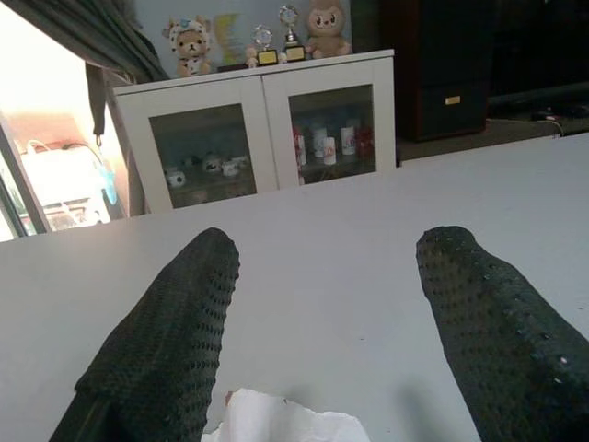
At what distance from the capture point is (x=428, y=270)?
98 millimetres

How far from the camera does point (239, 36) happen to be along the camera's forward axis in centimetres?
107.6

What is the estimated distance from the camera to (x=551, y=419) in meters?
0.055

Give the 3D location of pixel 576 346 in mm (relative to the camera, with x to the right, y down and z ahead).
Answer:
(44, 20, 58)

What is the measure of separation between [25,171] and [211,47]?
73.0 cm

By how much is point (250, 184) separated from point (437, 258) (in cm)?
95.6

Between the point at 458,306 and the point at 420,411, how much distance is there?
118 millimetres

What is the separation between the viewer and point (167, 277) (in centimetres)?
7.6

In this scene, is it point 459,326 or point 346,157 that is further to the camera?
point 346,157

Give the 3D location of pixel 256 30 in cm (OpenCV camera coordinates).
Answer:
(-11.7, -54.7, 107.3)

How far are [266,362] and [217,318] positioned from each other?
0.462 feet

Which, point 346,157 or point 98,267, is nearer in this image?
point 98,267

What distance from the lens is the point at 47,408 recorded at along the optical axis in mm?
203

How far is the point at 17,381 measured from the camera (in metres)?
0.227

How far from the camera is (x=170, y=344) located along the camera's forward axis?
6.1 centimetres

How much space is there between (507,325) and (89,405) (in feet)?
0.225

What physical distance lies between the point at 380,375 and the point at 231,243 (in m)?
0.136

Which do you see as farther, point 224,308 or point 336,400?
point 336,400

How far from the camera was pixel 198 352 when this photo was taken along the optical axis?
70 mm

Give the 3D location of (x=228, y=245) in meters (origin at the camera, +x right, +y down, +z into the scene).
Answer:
(-0.018, 0.007, 0.096)

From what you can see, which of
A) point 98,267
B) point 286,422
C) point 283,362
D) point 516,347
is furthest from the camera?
point 98,267

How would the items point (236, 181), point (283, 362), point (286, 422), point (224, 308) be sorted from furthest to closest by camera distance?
point (236, 181), point (283, 362), point (286, 422), point (224, 308)

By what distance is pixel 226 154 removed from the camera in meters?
0.989
